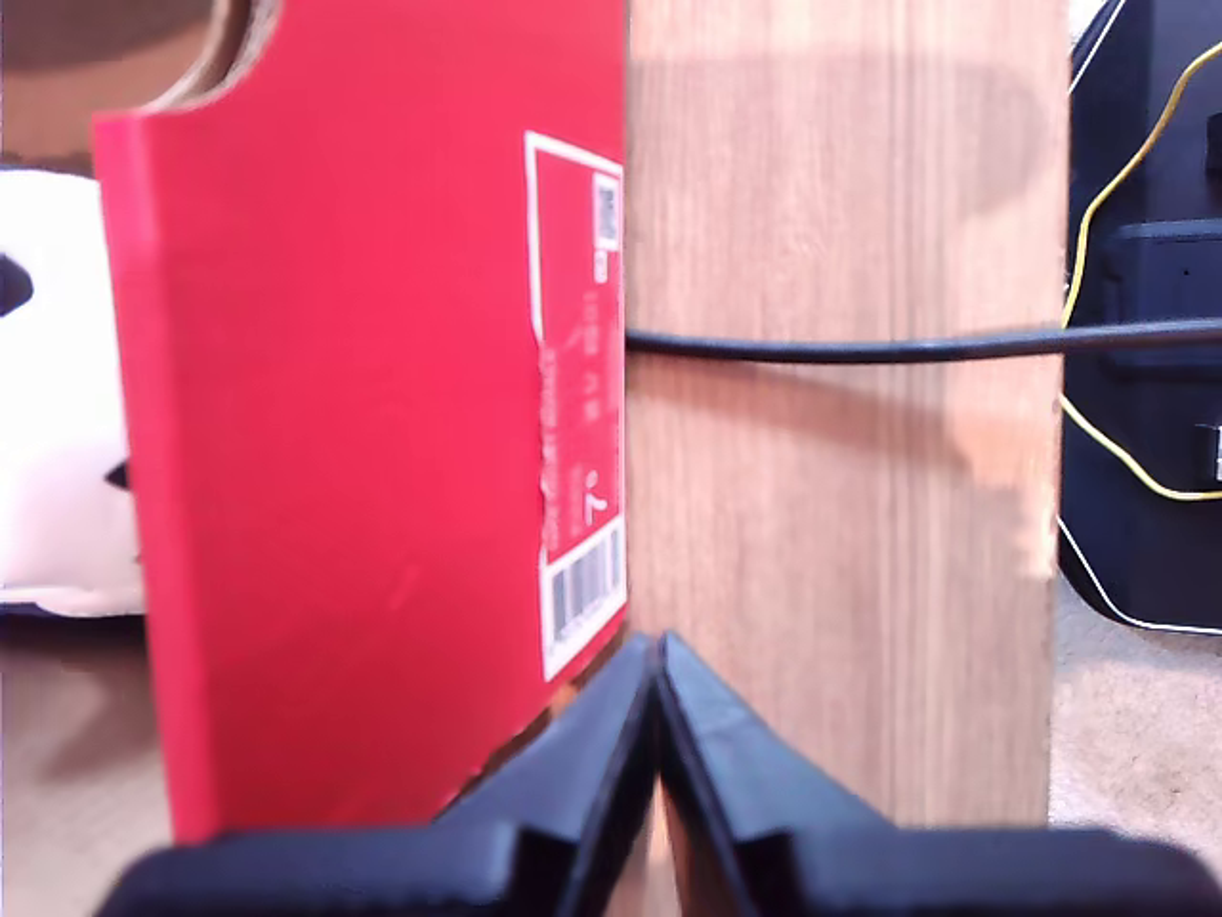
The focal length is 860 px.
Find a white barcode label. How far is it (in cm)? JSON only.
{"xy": [604, 186], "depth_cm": 15.7}
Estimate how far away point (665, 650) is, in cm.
12.3
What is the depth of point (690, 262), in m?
0.174
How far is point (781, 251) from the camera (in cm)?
16.7
